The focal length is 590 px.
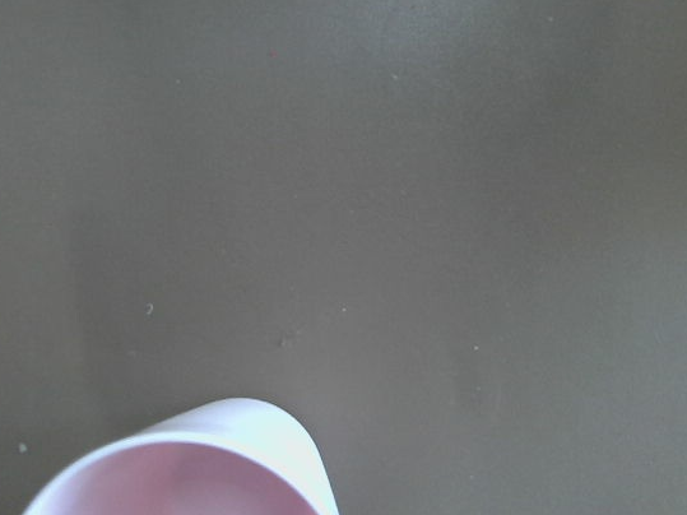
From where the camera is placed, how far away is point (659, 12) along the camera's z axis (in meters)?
0.211

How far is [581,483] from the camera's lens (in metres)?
0.206

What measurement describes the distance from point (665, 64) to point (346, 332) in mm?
148

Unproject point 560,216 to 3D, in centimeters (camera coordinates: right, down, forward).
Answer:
(7.6, -1.5, 20.9)

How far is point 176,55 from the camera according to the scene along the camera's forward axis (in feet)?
0.688

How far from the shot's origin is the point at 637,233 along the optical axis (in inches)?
8.21

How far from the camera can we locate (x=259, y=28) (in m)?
0.210

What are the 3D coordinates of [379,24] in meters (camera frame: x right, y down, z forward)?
(0.013, -0.083, 0.210)

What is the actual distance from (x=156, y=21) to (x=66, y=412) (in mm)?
143

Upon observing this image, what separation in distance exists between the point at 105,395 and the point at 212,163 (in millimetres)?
90

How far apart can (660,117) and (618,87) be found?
0.060 ft

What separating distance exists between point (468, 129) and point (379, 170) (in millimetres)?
35

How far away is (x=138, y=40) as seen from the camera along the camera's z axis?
210mm

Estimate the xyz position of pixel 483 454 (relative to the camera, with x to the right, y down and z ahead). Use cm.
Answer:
(4.8, 6.8, 20.6)

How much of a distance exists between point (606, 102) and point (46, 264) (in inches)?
8.14

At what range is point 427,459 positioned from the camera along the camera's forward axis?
8.12 inches

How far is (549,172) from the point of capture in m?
0.209

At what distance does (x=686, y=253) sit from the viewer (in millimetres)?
208
